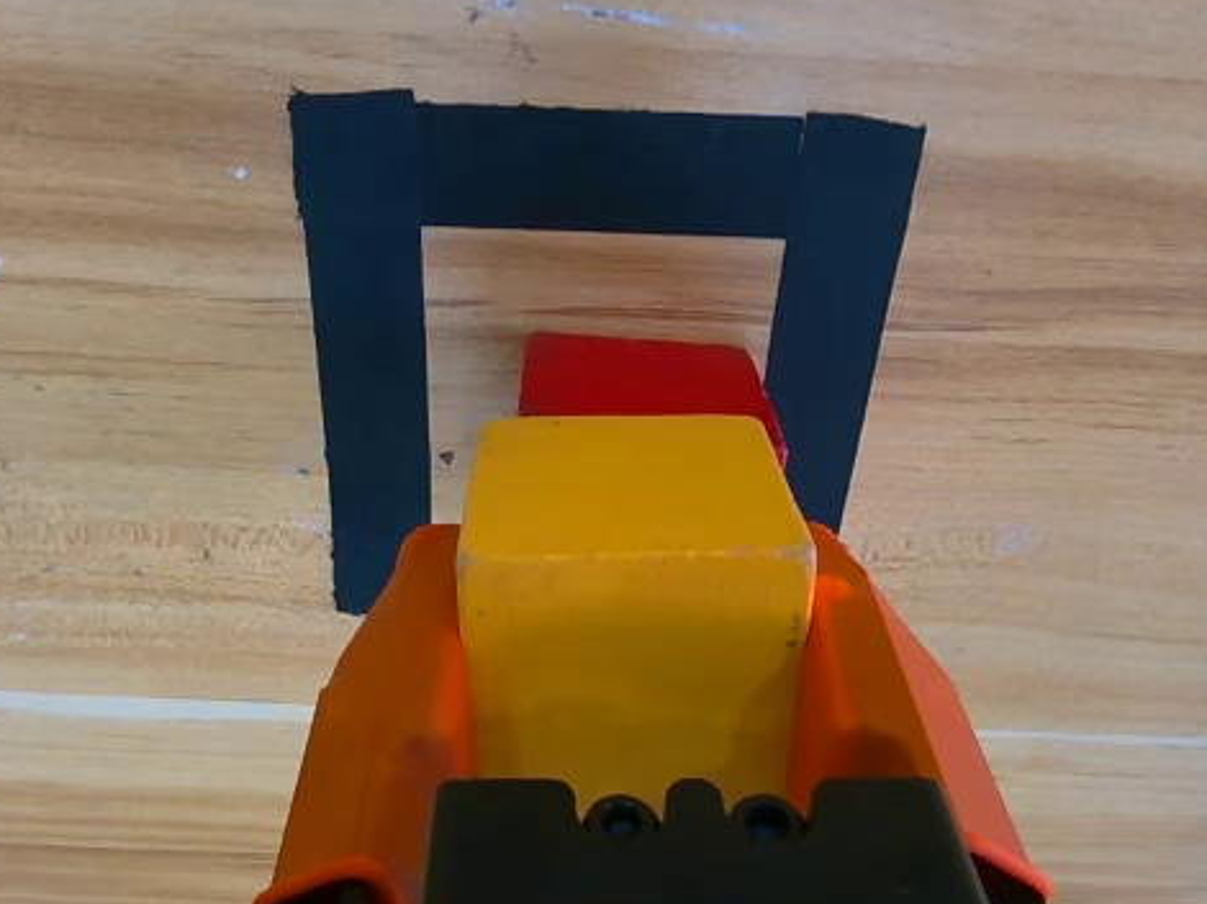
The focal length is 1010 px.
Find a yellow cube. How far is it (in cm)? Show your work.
Location: (635, 571)
Opposite edges: (460, 613), (807, 613)
Apparent size = 807 - 460 = 347 px
True size ≈ 4.1 cm
Distance = focal length × true size / apparent size = 1010 × 4.1 / 347 = 11.9 cm
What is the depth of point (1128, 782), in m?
0.239
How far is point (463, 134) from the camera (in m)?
0.164
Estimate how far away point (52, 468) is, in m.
0.196
